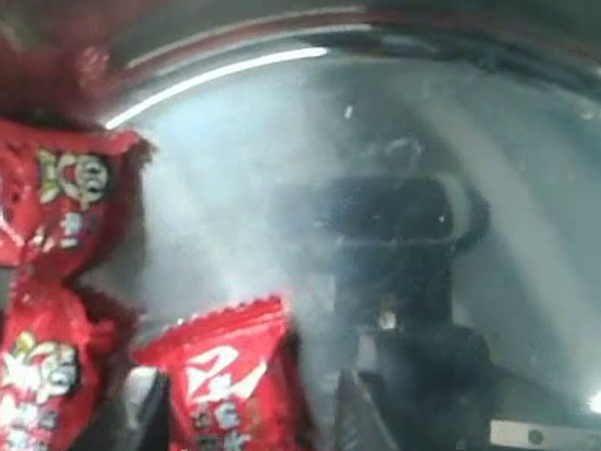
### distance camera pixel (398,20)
It's roughly 13.6 cm from the lens.

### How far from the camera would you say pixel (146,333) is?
It's about 14.5 cm away.

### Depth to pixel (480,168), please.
Maybe 13.8 cm.

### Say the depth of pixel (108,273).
Looks like 14.7 cm.

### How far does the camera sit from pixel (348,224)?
It's 14.1 cm away.

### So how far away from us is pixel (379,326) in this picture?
Around 14.0 cm.

